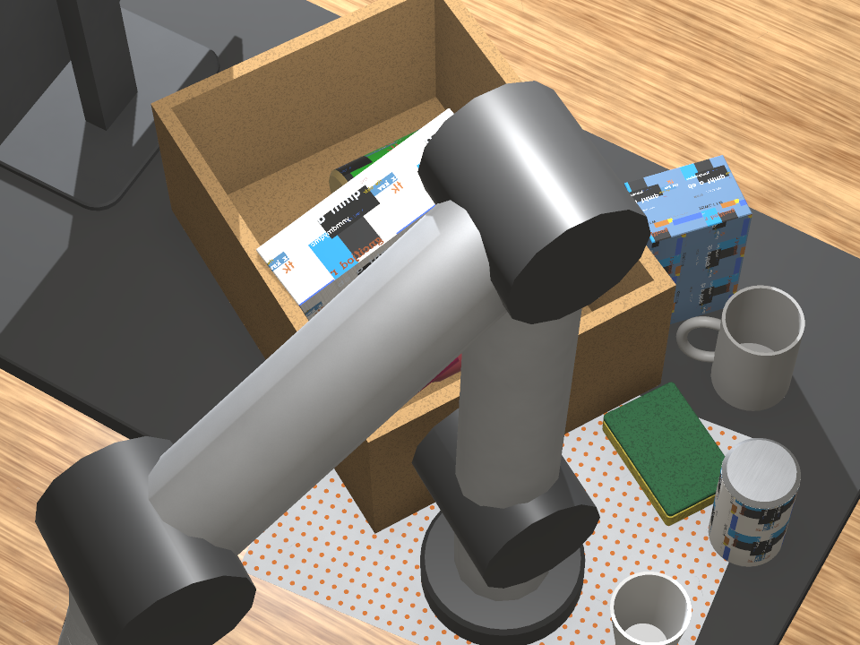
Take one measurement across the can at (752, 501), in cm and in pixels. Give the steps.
True size ~ 6.4 cm
Endpoints: (716, 493), (791, 511)
Apparent size = sqrt((791 - 716)**2 + (511 - 493)**2) = 77 px
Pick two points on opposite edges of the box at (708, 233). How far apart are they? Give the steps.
True size ~ 9.3 cm
Endpoints: (652, 252), (751, 220)
Apparent size = sqrt((751 - 652)**2 + (252 - 220)**2) = 104 px
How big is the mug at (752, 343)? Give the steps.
True size ~ 10.7 cm
Endpoints: (711, 378), (798, 306)
Apparent size = sqrt((798 - 711)**2 + (378 - 306)**2) = 113 px
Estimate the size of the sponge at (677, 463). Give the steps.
True size ~ 11.7 cm
Endpoints: (634, 399), (705, 506)
Apparent size = sqrt((705 - 634)**2 + (506 - 399)**2) = 128 px
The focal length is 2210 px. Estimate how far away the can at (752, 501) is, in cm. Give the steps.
Distance from the camera = focal length * true size / apparent size = 2210 * 6.4 / 77 = 183.7 cm
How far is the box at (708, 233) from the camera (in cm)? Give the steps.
Distance from the camera = focal length * true size / apparent size = 2210 * 9.3 / 104 = 197.6 cm
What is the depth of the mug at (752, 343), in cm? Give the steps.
Distance from the camera = focal length * true size / apparent size = 2210 * 10.7 / 113 = 209.3 cm
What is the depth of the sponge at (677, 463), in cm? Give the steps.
Distance from the camera = focal length * true size / apparent size = 2210 * 11.7 / 128 = 202.0 cm
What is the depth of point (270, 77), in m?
2.022
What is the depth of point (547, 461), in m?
1.681
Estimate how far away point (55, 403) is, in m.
3.107
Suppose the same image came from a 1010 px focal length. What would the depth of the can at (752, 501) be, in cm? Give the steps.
Distance from the camera = focal length * true size / apparent size = 1010 * 6.4 / 77 = 83.9 cm
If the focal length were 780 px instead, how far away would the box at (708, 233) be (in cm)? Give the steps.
Distance from the camera = focal length * true size / apparent size = 780 * 9.3 / 104 = 69.8 cm
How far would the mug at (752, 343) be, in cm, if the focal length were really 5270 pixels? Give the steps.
Distance from the camera = focal length * true size / apparent size = 5270 * 10.7 / 113 = 499.0 cm
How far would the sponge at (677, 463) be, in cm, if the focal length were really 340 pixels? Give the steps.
Distance from the camera = focal length * true size / apparent size = 340 * 11.7 / 128 = 31.1 cm
